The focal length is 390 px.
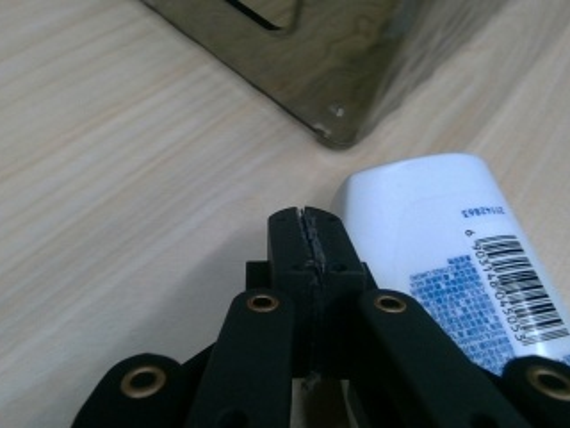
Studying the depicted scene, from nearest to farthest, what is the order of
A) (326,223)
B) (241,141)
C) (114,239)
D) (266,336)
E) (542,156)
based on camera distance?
(266,336) → (326,223) → (114,239) → (241,141) → (542,156)

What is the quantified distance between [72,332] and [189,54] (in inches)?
4.63

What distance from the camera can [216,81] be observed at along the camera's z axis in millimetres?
157

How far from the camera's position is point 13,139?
0.130 metres

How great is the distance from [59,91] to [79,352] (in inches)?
3.84

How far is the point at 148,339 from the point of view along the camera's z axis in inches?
4.22

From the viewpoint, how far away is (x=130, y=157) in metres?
0.134

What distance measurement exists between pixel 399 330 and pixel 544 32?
220mm

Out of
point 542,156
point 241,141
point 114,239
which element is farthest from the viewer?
point 542,156

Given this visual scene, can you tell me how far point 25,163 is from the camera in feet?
0.414

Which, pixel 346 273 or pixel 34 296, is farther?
pixel 34 296

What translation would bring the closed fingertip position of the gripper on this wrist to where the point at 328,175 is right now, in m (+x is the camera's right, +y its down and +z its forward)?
(0.012, -0.022, 0.030)

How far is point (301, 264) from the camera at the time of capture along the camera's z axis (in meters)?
0.080

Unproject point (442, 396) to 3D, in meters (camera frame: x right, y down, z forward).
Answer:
(0.020, 0.024, 0.051)

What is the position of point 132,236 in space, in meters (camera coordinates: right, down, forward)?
(-0.048, 0.007, 0.120)

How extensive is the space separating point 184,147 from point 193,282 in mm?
51

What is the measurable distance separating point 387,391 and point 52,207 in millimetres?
112

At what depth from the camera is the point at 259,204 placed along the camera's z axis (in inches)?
5.25

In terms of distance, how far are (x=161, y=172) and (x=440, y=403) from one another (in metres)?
0.112

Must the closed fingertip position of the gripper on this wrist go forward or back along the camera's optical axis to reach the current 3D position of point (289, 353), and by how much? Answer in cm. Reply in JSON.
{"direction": "back", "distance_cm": 5.5}

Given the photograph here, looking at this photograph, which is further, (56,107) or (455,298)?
(56,107)

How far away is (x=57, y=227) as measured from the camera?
118 mm

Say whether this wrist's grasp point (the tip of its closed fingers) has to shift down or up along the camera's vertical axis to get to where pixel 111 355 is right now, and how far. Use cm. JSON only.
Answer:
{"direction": "down", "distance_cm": 3.1}

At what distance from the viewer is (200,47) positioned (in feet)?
0.541

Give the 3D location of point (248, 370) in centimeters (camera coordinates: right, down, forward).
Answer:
(-0.5, 2.2, 5.5)

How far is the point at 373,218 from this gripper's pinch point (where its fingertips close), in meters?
0.023

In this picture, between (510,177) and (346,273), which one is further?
(510,177)
